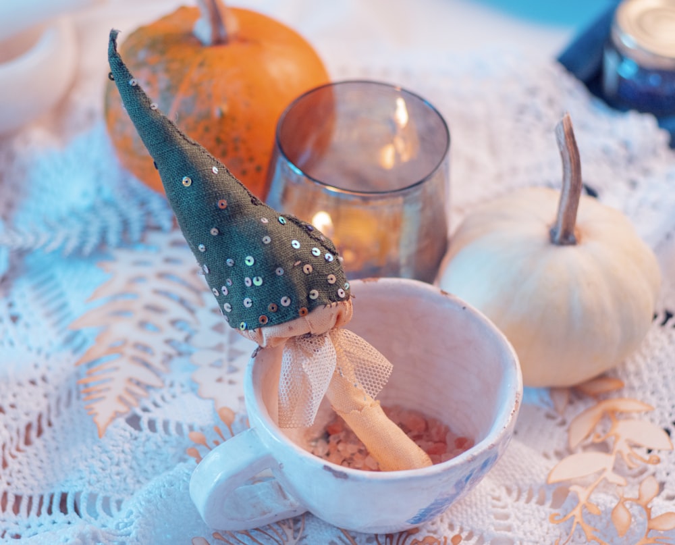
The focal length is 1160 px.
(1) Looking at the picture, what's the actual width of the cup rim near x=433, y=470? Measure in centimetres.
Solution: approximately 8.8 centimeters
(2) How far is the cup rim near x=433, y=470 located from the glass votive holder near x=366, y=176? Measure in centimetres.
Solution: approximately 19.0 centimeters
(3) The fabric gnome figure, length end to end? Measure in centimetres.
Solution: approximately 16.9 centimeters
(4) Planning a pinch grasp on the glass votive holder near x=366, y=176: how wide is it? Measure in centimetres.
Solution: approximately 7.6 centimeters
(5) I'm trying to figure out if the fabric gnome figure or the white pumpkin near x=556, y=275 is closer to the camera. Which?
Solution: the fabric gnome figure
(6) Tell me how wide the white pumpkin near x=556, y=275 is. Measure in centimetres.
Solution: approximately 8.3 centimeters
